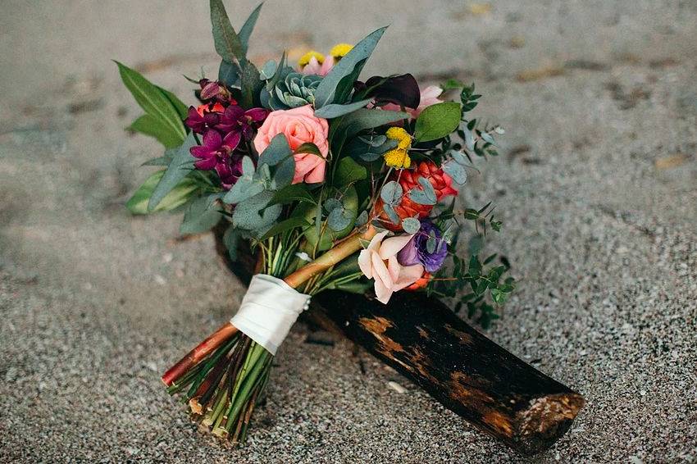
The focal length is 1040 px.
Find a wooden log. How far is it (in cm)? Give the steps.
Position in the image: (448, 361)
Edge pixels: (218, 239), (569, 426)
Span in the image = √((569 − 218)² + (426 − 239)²) = 398 px
True span ≈ 33.5 cm
Depth = focal length × true span / span in the image = 1040 × 33.5 / 398 = 87.5 cm
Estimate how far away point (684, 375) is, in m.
0.909
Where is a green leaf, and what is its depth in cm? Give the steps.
Position in the image: (153, 102)
Edge pixels: (116, 61), (185, 136)
Span in the image = √((185 − 116)² + (136 − 61)²) = 102 px
True span ≈ 9.3 cm
Depth = focal length × true span / span in the image = 1040 × 9.3 / 102 = 94.8 cm
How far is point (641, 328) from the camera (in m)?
0.964
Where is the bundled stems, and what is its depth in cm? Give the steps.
Position in the image: (239, 361)
Edge pixels: (192, 418), (369, 226)
Span in the image = √((369 − 192)² + (418 − 226)²) = 261 px
True span ≈ 22.8 cm
Depth = focal length × true span / span in the image = 1040 × 22.8 / 261 = 90.9 cm
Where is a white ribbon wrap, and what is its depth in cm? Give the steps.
Position in the image: (269, 311)
Edge pixels: (252, 339), (285, 283)
Span in the image = √((285 − 252)² + (339 − 283)²) = 65 px
True span ≈ 5.7 cm
Depth = focal length × true span / span in the image = 1040 × 5.7 / 65 = 91.2 cm
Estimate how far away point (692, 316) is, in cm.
96.0
